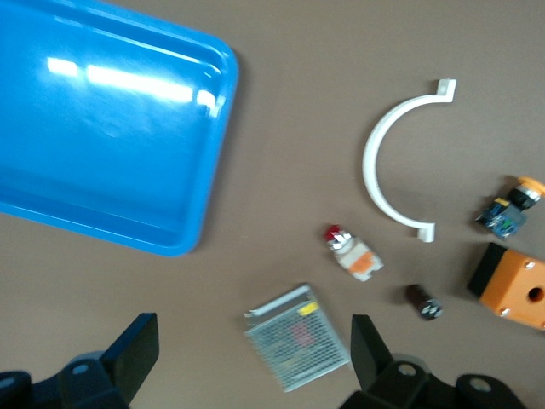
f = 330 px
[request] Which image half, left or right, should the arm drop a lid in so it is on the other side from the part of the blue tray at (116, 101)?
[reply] right
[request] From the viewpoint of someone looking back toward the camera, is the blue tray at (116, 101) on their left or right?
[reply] right
